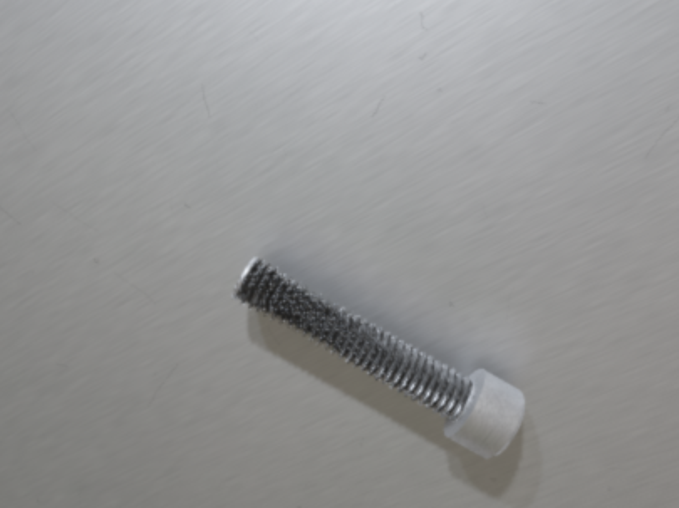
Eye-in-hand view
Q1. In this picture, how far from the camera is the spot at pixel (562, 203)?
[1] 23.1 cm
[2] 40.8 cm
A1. 1

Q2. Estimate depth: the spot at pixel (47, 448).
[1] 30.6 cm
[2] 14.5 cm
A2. 1

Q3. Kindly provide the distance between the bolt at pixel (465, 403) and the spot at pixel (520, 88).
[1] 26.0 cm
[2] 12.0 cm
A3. 2

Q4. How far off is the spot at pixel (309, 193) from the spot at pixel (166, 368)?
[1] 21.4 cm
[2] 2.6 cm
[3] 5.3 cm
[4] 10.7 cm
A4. 4

